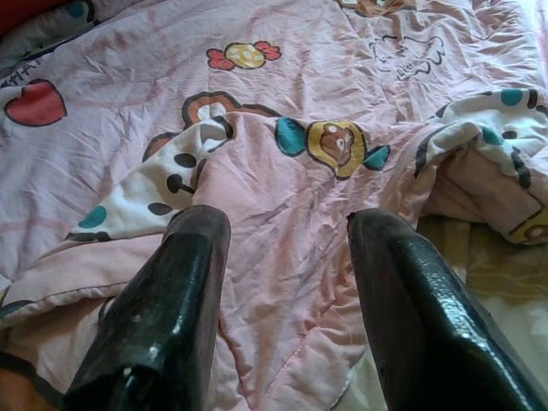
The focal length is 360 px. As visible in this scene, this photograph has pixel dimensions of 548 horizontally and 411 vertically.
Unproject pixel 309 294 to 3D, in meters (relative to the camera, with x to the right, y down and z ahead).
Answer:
(0.032, 0.082, 0.326)

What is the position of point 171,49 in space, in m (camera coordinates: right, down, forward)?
(-0.155, -0.236, 0.526)

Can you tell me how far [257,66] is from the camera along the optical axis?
1.796 ft

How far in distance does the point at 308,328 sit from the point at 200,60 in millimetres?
426

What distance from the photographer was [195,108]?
0.485 metres

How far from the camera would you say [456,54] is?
1.972ft

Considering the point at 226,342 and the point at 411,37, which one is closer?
the point at 226,342

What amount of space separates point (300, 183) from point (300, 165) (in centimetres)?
2.1

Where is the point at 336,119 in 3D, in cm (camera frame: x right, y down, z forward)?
(8.5, -11.8, 48.3)

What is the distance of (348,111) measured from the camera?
49.7cm

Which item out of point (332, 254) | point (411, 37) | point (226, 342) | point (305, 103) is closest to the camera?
point (226, 342)

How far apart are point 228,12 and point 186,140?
0.344 m

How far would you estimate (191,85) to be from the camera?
51.1 centimetres

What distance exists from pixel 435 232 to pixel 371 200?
9.8 centimetres

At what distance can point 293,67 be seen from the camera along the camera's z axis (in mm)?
549

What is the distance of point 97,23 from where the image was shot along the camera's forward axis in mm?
590

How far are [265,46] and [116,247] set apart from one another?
16.53 inches

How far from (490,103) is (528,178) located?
0.216 m

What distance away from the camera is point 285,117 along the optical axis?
15.10 inches

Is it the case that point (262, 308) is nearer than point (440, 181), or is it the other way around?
point (262, 308)

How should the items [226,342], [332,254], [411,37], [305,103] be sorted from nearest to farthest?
[226,342]
[332,254]
[305,103]
[411,37]

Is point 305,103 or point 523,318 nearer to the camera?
point 523,318

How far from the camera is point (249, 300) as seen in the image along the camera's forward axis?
0.296 m
